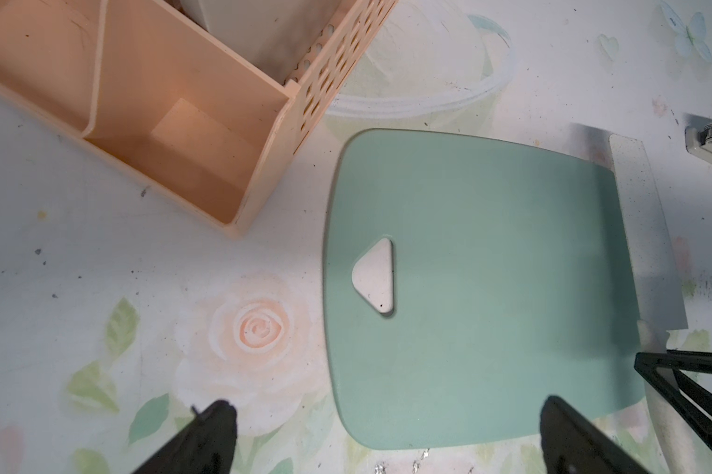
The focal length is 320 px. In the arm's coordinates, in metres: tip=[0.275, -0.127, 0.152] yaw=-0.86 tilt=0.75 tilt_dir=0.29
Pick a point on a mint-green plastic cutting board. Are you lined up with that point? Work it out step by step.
Mint-green plastic cutting board: pixel (510, 326)
Going straight down, the gripper lands at: (319, 330)
Error right in the picture ≈ 0.166 m
Error up in the picture ≈ -0.005 m
Picture right, in the arm's axes = (cos(yaw), sin(yaw)) = (cos(-0.86), sin(-0.86)) = (0.652, -0.758)
Picture up, in the arm's axes = (-sin(yaw), cos(yaw)) = (0.758, 0.652)
Move = error right × picture right + error up × picture up = 0.166 × (0.652, -0.758) + (-0.005) × (0.758, 0.652) = (0.104, -0.129) m
Goal = tip + move = (0.275, -0.127) + (0.104, -0.129) = (0.379, -0.256) m
Distance to move = √(0.104² + (-0.129)²) = 0.166 m
Lined up (within 0.02 m)? 0.166 ≥ 0.02, so no
